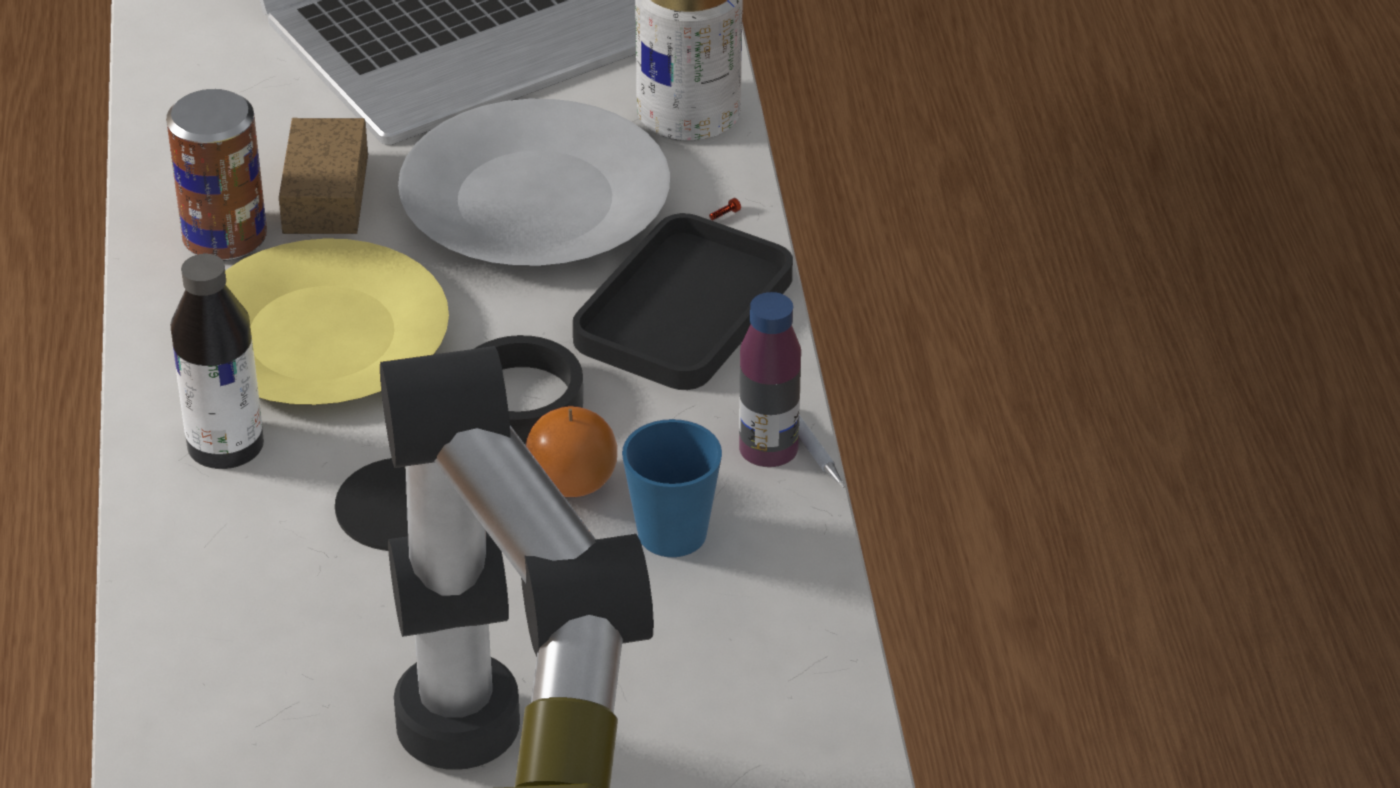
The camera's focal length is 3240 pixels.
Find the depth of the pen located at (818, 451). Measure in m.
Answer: 2.33
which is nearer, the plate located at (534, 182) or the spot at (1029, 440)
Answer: plate located at (534, 182)
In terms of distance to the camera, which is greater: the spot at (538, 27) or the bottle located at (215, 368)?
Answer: spot at (538, 27)
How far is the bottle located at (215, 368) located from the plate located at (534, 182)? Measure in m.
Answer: 0.40
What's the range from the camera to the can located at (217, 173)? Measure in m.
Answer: 2.45
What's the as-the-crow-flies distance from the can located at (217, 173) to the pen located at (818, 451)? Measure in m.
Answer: 0.51
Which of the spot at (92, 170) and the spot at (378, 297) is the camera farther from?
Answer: spot at (92, 170)
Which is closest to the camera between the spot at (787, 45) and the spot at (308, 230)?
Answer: spot at (308, 230)
